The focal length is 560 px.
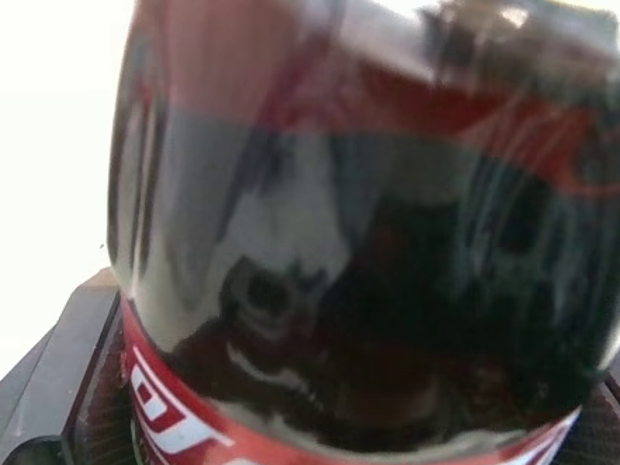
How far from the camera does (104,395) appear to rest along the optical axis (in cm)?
6.4

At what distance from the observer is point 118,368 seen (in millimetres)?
68

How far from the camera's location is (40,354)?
0.066 metres

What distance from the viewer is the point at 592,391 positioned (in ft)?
0.224

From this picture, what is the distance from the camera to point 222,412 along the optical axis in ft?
0.186

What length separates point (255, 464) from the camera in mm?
57

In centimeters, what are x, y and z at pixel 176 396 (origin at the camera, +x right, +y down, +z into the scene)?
(-1.4, 1.8, 5.9)

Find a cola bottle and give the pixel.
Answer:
(380, 239)

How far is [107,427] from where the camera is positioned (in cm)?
6.4

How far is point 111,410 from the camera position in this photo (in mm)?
66

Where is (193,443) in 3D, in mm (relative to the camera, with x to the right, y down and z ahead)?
(-13, 23, 59)
